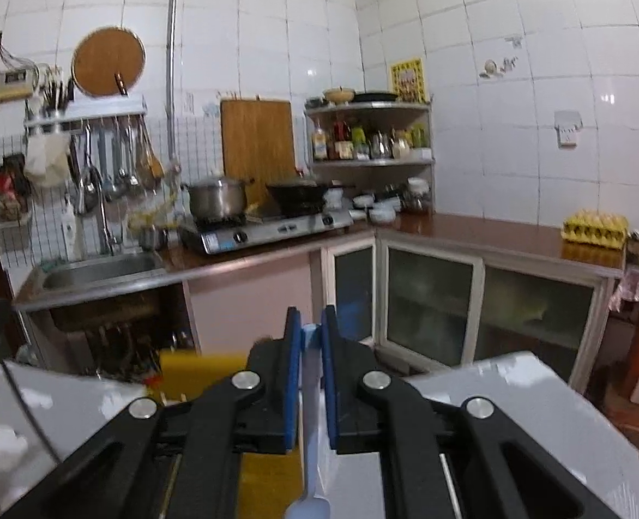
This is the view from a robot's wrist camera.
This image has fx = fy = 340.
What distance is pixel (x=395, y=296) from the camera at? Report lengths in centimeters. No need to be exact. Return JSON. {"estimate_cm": 161}
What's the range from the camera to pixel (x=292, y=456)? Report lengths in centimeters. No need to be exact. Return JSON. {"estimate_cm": 22}
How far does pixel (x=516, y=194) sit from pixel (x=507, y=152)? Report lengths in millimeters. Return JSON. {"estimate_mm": 224}
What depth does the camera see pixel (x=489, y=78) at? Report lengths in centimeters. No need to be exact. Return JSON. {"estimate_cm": 143}
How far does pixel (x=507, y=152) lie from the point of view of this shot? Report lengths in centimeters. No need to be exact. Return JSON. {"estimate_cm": 150}
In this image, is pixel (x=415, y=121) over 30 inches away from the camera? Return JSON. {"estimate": true}
